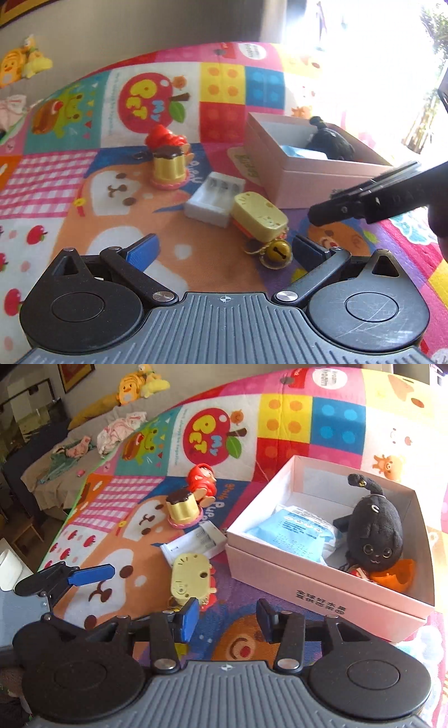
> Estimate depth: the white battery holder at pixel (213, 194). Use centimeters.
23.9
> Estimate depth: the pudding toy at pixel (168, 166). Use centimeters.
24.8
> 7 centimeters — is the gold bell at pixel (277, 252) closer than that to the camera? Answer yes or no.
no
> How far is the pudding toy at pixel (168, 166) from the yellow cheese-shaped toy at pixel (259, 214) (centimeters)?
12.6
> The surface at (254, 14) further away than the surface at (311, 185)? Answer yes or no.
yes
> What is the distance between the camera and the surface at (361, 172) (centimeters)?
23.0
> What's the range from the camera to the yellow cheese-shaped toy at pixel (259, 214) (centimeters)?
18.8
